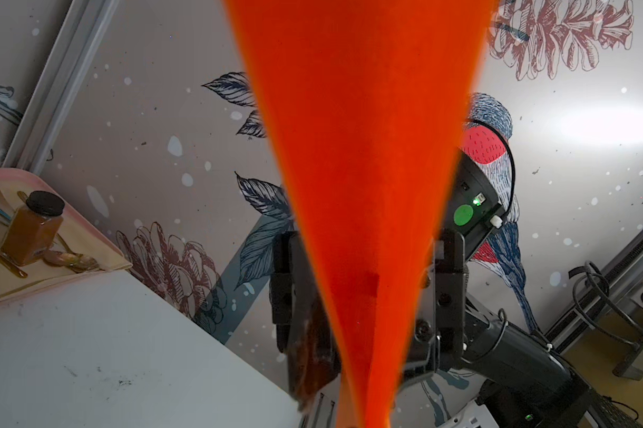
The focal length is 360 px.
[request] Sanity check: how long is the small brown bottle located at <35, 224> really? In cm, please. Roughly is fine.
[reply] 12 centimetres.
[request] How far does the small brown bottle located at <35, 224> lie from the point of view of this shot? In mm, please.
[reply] 525 millimetres.
